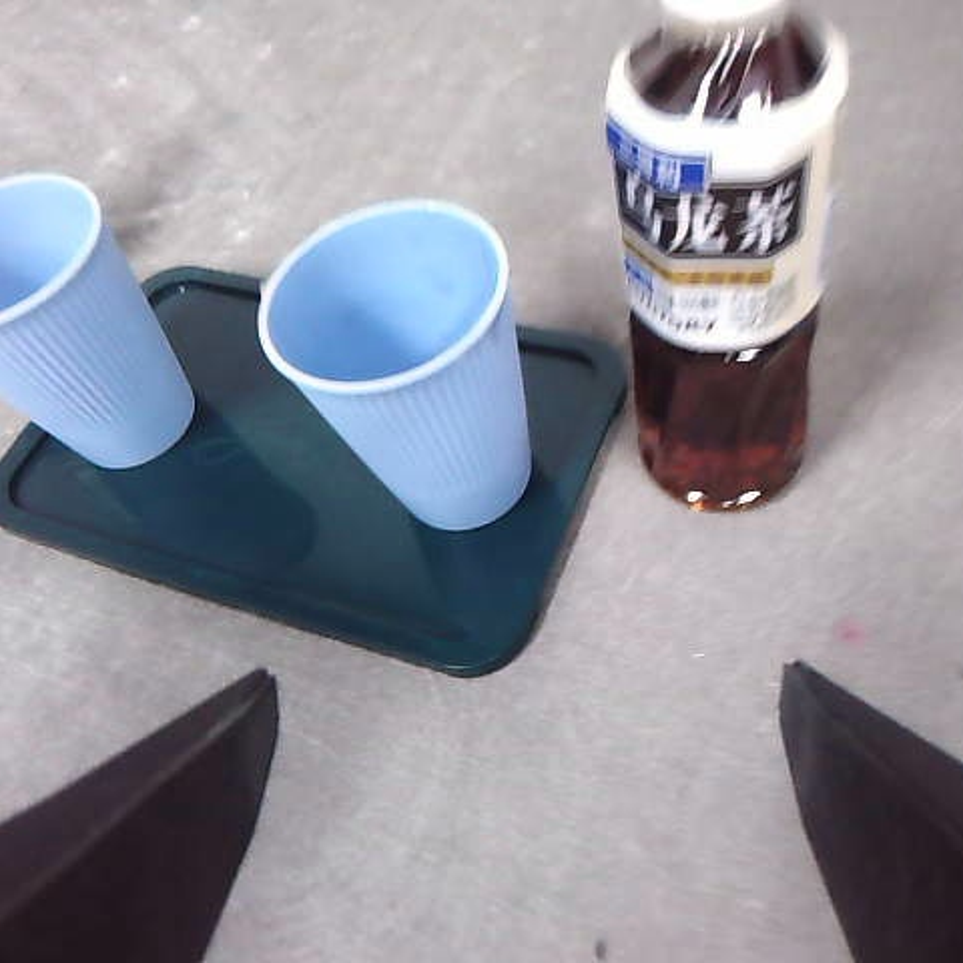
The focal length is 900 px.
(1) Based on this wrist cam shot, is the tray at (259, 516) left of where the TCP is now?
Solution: yep
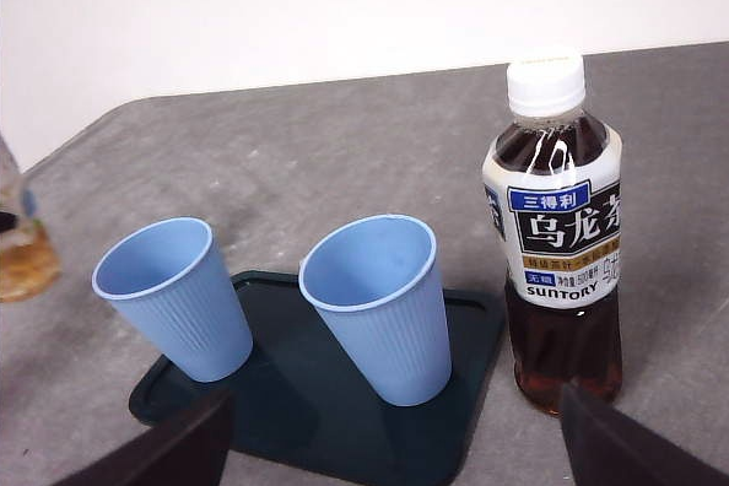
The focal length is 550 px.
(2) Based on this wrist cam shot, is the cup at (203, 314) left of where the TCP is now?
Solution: yep
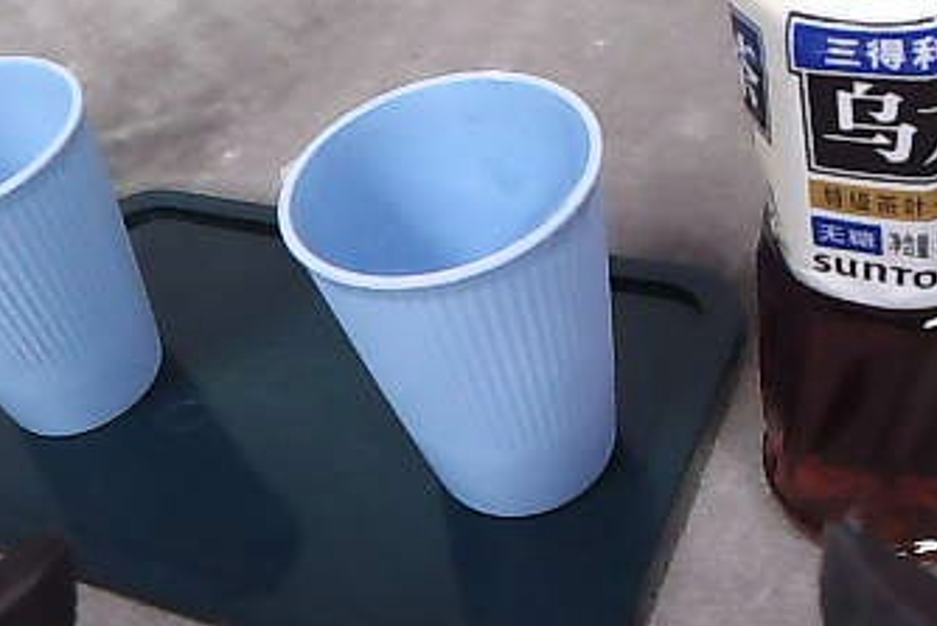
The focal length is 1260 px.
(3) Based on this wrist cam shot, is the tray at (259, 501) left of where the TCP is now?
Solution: yep
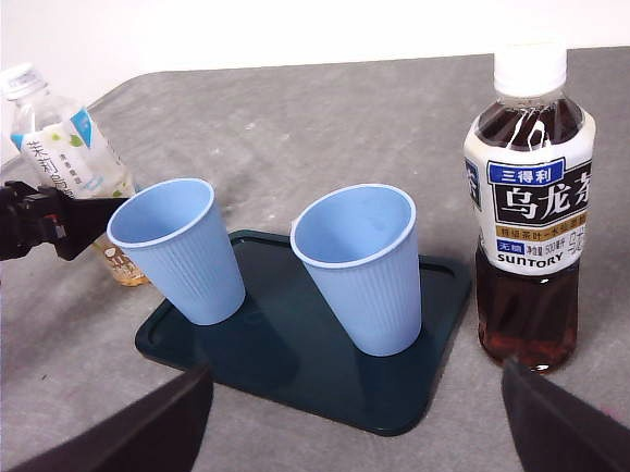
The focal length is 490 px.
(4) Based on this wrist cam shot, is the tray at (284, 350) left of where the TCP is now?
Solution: yep
